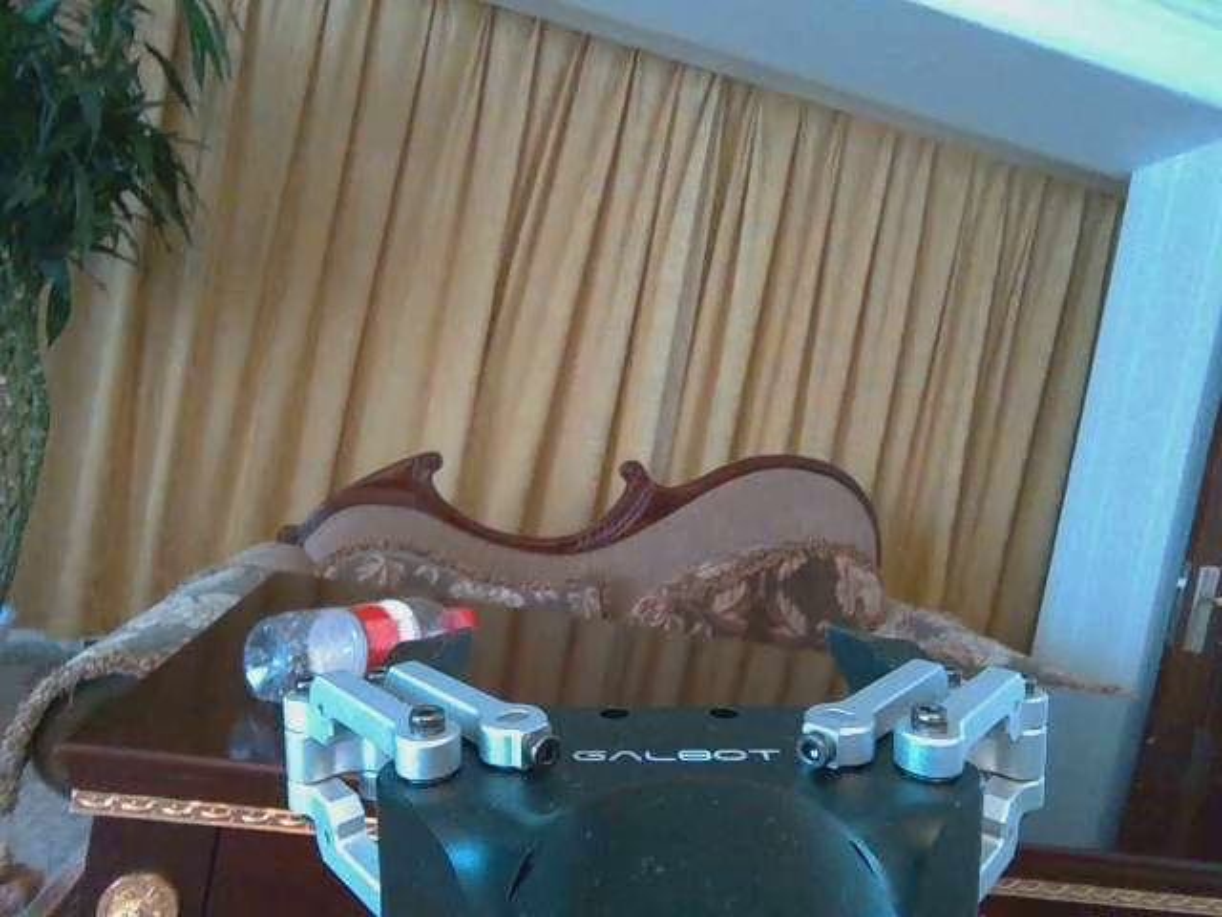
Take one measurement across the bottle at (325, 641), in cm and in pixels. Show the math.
True size ~ 16.0 cm
Edges: (244, 668), (441, 605)
Size in pixels = sqrt((441 - 244)**2 + (668 - 605)**2) = 207 px
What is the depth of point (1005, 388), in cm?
297.1
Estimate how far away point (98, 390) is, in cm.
227.9
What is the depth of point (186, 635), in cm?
114.1
